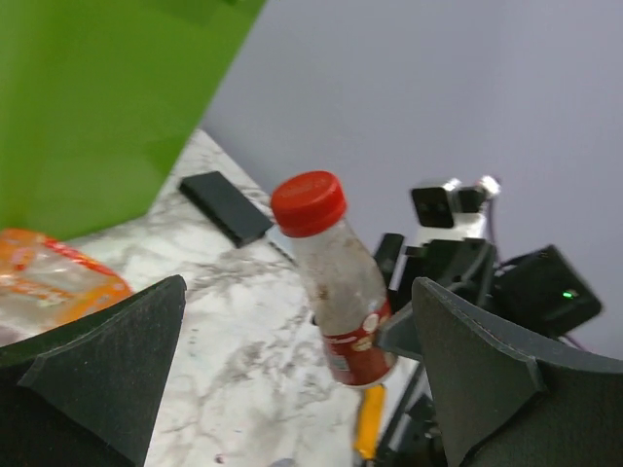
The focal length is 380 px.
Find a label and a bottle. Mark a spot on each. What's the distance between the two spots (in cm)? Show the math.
Label: pixel (357, 364), depth ~ 24.2 cm
Bottle: pixel (343, 279), depth ~ 22.0 cm
Gap across the image ~ 5.7 cm
Depth gap = 24.2 - 22.0 = 2.2 cm
Straight-line distance = sqrt(gap across the image**2 + depth gap**2) = sqrt(5.7**2 + 2.2**2) = 6.1 cm
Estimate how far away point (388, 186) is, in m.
0.75
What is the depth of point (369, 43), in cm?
70.4
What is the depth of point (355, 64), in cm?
72.4
